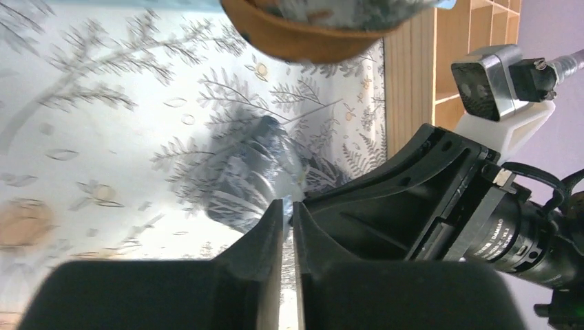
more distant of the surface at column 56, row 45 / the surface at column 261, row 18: The surface at column 56, row 45.
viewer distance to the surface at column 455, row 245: 18.0 centimetres.
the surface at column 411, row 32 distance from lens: 28.1 centimetres.
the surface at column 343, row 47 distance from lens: 7.7 centimetres.
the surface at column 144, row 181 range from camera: 14.9 centimetres.
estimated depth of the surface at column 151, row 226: 15.5 centimetres.
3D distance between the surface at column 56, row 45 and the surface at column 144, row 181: 6.7 centimetres.
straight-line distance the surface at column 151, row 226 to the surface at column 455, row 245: 17.6 centimetres.
